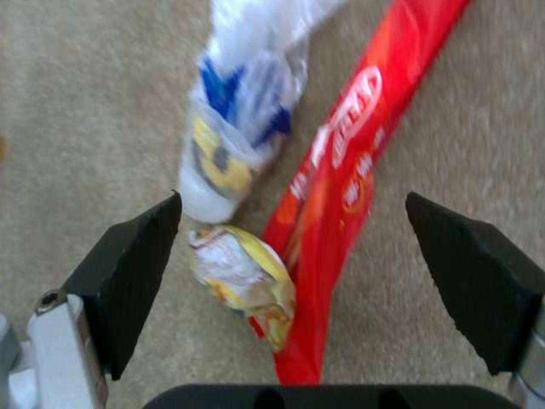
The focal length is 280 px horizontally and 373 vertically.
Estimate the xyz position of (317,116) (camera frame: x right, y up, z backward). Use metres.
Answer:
(0.034, 0.049, -0.207)

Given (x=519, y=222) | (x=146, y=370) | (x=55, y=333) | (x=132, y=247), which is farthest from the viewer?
(x=146, y=370)

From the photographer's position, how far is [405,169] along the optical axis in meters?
0.18

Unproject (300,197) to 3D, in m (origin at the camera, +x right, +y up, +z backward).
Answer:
(0.018, 0.004, -0.179)

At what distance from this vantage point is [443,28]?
0.524 feet

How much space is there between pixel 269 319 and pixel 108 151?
23.8 cm

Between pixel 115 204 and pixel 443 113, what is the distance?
0.30 metres

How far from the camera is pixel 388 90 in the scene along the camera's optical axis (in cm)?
16.4

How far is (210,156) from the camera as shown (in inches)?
6.88

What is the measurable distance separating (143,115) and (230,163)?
0.16m

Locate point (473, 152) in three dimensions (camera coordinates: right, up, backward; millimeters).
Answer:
(123, 24, -167)

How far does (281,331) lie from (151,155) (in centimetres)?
18.7

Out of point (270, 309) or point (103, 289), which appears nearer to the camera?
point (103, 289)

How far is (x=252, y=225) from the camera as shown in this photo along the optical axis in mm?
224

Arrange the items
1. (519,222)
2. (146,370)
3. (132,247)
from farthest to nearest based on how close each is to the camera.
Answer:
(146,370), (519,222), (132,247)

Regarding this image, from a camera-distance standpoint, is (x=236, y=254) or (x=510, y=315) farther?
(x=236, y=254)

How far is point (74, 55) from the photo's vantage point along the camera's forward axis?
328 millimetres

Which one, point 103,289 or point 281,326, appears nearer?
point 103,289

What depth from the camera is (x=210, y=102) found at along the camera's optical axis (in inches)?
6.76

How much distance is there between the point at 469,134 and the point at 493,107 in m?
0.02

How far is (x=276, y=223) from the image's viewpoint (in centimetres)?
19.1

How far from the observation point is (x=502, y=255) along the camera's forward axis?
78 mm

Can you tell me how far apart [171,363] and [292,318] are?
0.484 ft
